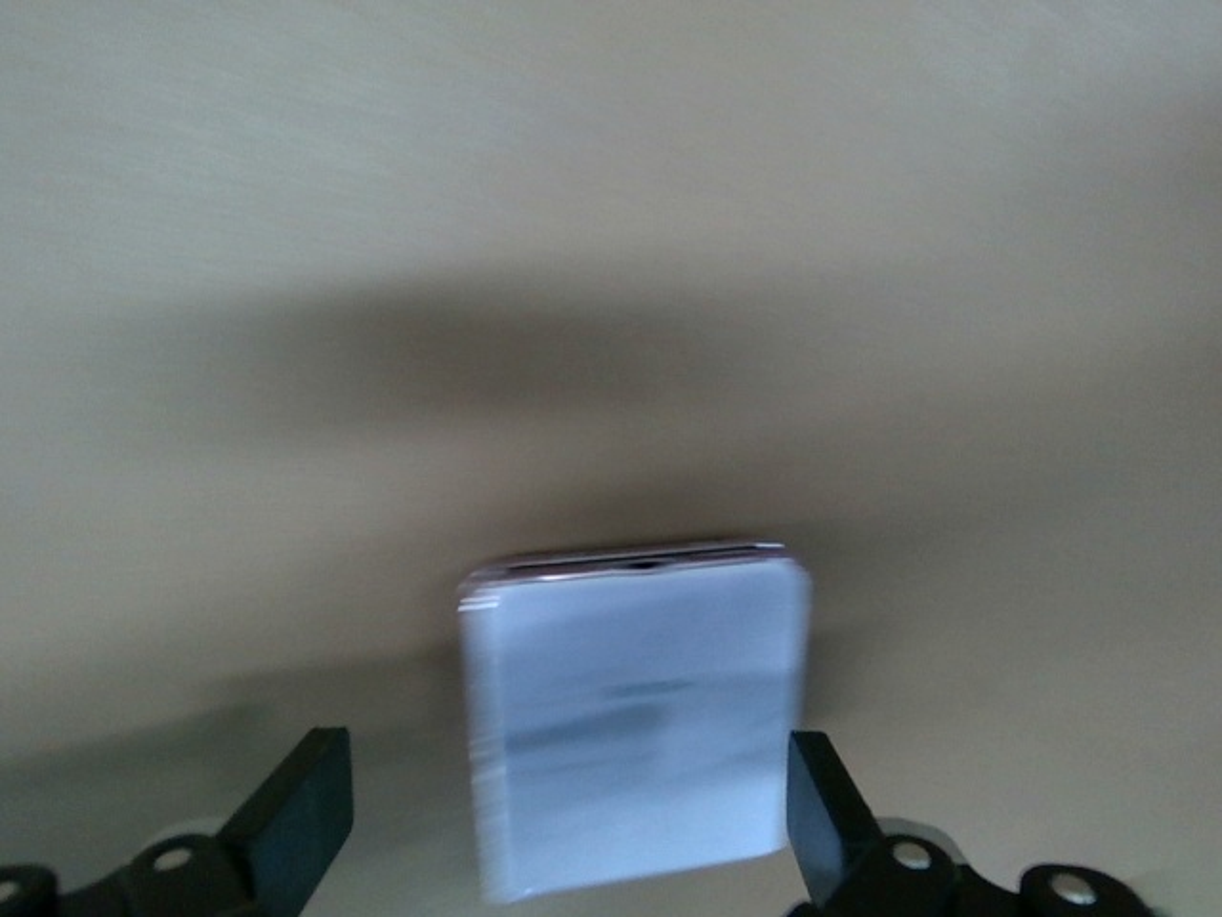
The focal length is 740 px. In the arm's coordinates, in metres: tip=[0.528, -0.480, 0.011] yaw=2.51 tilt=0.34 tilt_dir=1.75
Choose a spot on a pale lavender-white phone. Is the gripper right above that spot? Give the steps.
Pale lavender-white phone: pixel (640, 736)
Where the gripper would land: (570, 746)
Error right in the image ≈ 0.015 m
Error up in the image ≈ 0.003 m
Image right, in the arm's axes = (cos(yaw), sin(yaw)) = (cos(2.51), sin(2.51)) = (-0.807, 0.590)
Image up, in the arm's axes = (-sin(yaw), cos(yaw)) = (-0.590, -0.807)
Move = error right × image right + error up × image up = 0.015 × (-0.807, 0.590) + 0.003 × (-0.590, -0.807) = (-0.014, 0.006) m
New position = tip + move = (0.528, -0.480) + (-0.014, 0.006) = (0.514, -0.474) m
Length of the move = √((-0.014)² + 0.006²) = 0.015 m
Lined up (within 0.02 m)? 0.015 < 0.02, so yes
